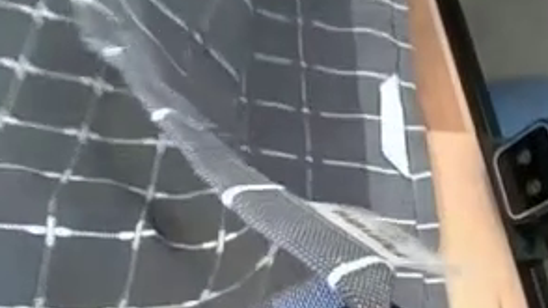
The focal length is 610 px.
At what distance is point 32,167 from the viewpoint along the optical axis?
0.894 feet

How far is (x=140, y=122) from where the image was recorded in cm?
29.5

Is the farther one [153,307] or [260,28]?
[260,28]

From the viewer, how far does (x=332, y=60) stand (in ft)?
1.200

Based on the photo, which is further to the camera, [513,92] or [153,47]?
[513,92]

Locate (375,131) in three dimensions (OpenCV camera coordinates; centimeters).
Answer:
(5.8, -1.2, 34.6)

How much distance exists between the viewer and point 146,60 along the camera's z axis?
12.43 inches

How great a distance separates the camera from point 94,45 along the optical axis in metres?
0.311

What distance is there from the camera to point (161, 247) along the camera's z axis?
270 mm

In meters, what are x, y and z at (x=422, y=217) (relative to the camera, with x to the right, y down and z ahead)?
(0.081, 0.034, 0.323)

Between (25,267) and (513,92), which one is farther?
(513,92)

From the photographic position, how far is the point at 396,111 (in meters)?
0.355

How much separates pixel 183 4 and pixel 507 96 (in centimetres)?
48.5

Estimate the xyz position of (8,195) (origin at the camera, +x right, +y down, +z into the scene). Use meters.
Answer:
(-0.112, 0.018, 0.262)

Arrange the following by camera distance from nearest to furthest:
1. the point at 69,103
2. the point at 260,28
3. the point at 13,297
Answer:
1. the point at 13,297
2. the point at 69,103
3. the point at 260,28

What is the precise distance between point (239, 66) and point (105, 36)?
0.071m

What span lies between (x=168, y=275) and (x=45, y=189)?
6.5cm

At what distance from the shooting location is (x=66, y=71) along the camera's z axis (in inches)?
11.86

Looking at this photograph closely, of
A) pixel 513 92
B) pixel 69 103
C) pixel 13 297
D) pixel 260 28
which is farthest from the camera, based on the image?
pixel 513 92

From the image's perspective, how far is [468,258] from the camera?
1.049 ft

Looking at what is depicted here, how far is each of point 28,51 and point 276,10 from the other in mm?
143

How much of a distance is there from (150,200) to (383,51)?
7.08 inches

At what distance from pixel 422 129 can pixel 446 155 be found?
0.069 feet
